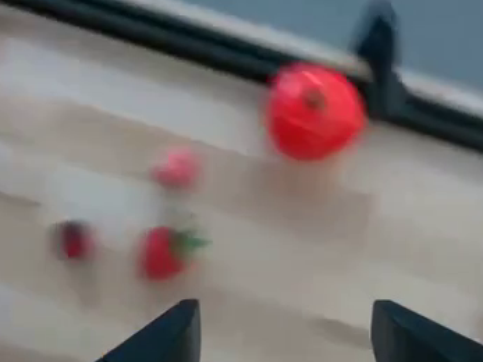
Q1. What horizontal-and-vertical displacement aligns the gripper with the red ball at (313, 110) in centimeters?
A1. 2.2 centimetres right, 3.5 centimetres up

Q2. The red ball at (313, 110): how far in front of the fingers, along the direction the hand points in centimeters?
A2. 17.6 centimetres

